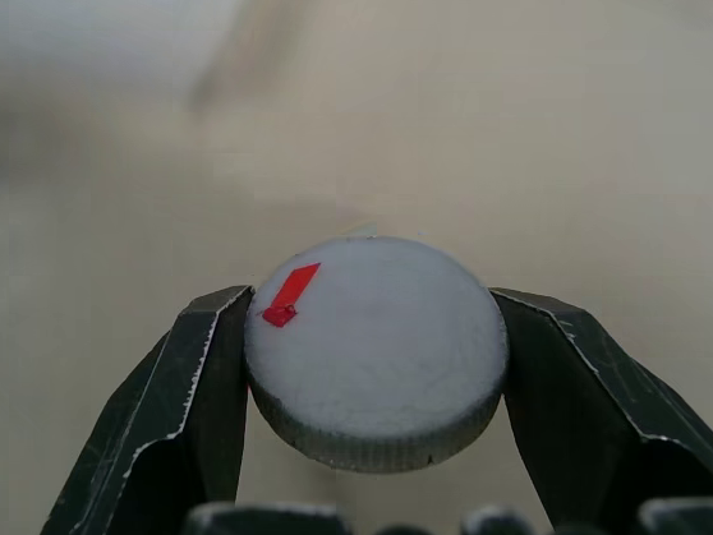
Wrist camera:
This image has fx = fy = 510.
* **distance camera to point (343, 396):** 3 in
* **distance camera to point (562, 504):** 3 in
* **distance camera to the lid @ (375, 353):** 3 in
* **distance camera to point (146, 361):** 3 in
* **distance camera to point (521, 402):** 3 in
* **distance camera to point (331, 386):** 3 in
